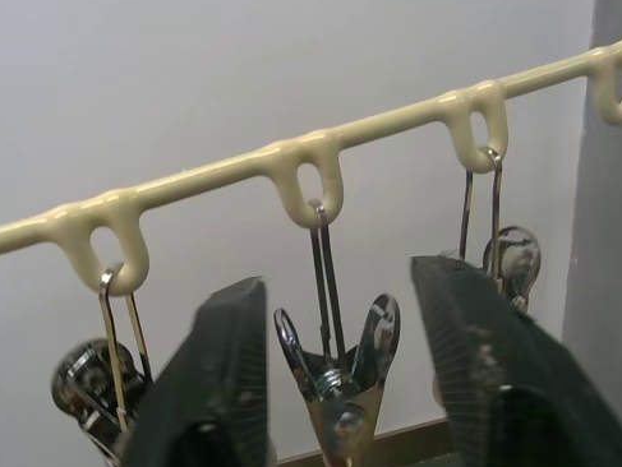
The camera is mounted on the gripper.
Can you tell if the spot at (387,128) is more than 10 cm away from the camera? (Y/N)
Y
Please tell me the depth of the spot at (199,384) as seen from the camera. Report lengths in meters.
Approx. 0.072 m
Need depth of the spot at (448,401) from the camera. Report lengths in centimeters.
Approx. 7.7 cm
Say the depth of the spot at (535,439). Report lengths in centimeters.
Approx. 6.8 cm
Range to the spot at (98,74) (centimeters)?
Approx. 65.9 cm
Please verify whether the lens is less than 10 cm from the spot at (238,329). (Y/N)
Y
